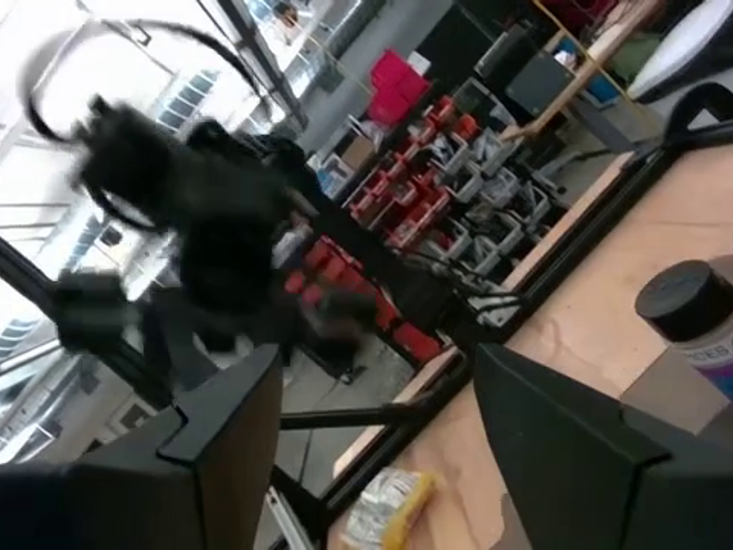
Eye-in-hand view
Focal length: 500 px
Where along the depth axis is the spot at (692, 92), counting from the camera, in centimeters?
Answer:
67.3
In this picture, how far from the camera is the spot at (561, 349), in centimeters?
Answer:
58.2
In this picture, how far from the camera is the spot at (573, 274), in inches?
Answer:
27.1
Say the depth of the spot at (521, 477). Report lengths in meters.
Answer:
0.087
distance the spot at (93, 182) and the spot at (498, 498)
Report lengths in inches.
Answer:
17.4
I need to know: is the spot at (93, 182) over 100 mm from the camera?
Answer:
Yes
